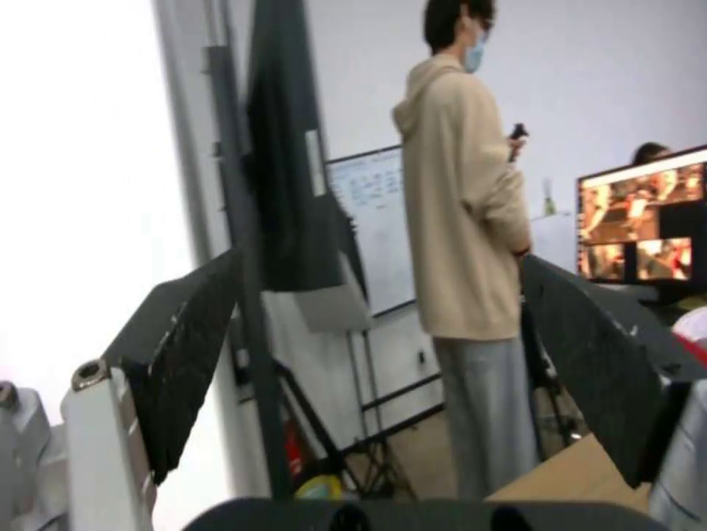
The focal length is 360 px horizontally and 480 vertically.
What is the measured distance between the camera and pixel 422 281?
122.0 cm

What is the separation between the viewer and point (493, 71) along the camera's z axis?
3440 mm

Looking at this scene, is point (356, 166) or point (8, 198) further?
point (356, 166)

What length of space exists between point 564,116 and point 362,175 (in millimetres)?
2345

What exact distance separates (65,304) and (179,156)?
237 mm

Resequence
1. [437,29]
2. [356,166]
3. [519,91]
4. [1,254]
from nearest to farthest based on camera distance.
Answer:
[1,254] → [437,29] → [356,166] → [519,91]

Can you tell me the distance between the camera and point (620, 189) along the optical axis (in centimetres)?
146.5

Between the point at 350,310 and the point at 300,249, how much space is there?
1136 millimetres

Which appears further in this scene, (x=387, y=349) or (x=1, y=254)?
(x=387, y=349)

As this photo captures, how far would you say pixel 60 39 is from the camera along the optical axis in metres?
0.53

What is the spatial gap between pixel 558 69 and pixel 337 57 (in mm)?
2323

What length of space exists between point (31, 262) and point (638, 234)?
183.8cm

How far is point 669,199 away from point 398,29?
95.62 inches

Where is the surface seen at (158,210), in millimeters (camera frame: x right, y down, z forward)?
(-308, -68, 564)

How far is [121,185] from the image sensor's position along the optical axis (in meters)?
0.55

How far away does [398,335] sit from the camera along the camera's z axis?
9.712 ft

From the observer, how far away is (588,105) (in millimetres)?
3667

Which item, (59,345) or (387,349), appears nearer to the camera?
(59,345)

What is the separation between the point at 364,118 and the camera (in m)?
3.05

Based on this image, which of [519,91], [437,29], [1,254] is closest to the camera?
[1,254]

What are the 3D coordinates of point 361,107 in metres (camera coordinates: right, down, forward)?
(0.086, -1.028, 3.048)

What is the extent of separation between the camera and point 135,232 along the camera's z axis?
0.55 meters

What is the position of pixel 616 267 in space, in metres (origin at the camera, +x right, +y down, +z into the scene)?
(1.114, 0.000, 1.477)
